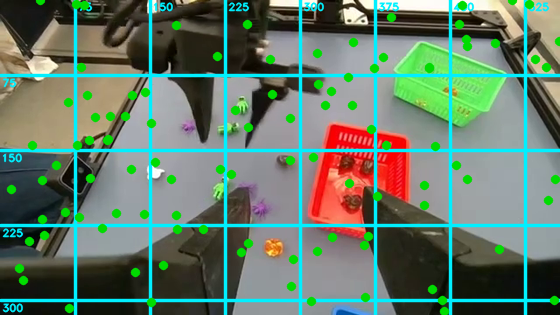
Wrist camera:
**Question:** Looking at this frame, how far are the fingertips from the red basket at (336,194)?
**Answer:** ~12.0 inches

